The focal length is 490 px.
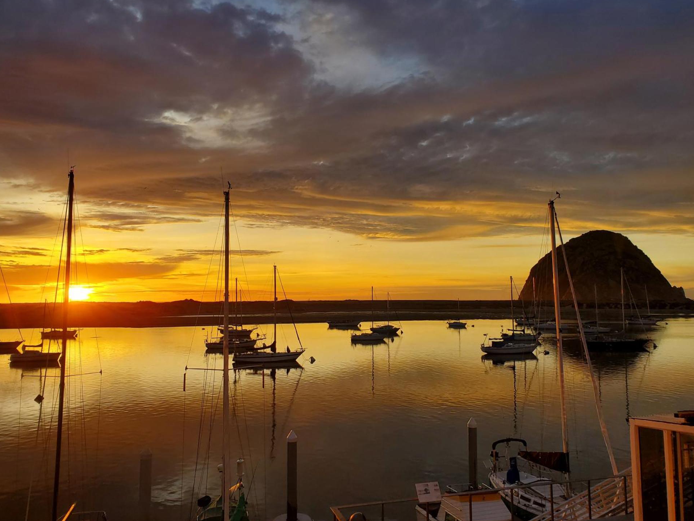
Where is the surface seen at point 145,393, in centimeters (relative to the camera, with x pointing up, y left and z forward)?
(-1350, 2045, 4984)

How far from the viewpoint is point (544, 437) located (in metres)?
34.0

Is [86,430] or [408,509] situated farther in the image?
[86,430]

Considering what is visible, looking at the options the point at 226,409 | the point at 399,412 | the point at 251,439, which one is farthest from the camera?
the point at 399,412

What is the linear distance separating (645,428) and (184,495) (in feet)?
72.6

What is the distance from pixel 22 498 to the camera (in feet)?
79.7

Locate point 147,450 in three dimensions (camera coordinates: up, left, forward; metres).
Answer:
(-7.65, 8.01, 19.76)

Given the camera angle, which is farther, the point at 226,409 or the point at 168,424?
the point at 168,424

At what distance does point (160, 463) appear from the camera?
1146 inches

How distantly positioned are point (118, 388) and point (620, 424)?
47861mm

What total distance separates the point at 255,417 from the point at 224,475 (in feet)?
75.7

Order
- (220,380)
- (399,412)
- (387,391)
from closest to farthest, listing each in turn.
(399,412)
(387,391)
(220,380)

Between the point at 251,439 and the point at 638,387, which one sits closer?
the point at 251,439

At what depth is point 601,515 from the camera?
13.5m

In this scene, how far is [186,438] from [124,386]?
23.4 metres

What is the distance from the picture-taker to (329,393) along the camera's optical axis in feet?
164

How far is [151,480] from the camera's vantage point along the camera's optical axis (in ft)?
78.0

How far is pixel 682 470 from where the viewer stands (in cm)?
883

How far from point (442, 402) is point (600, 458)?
1643 cm

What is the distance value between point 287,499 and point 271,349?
5580 cm

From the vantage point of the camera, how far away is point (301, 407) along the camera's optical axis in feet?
143

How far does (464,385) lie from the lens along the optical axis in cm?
5301

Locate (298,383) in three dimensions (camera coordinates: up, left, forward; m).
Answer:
(-14.07, 5.56, 56.11)
